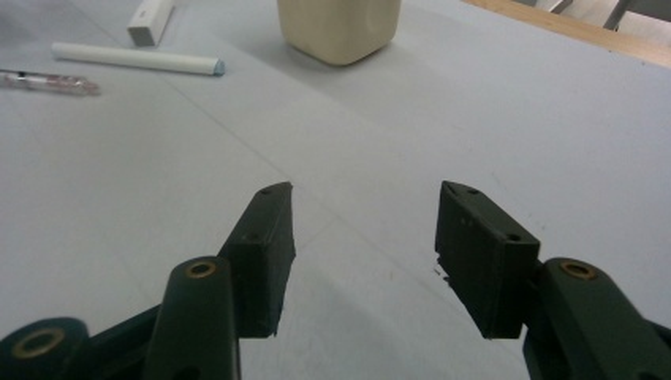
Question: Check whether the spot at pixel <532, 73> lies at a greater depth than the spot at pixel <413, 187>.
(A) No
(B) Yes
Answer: B

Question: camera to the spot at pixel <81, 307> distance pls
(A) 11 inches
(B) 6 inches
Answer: B

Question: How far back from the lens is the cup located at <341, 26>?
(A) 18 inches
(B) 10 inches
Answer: B

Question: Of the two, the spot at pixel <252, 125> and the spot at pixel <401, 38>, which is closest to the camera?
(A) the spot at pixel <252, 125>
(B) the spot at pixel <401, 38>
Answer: A

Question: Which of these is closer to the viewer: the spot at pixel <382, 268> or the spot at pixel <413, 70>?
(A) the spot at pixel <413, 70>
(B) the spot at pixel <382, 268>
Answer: B

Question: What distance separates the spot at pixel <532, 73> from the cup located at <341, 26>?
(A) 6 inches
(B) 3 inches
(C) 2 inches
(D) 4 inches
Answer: A

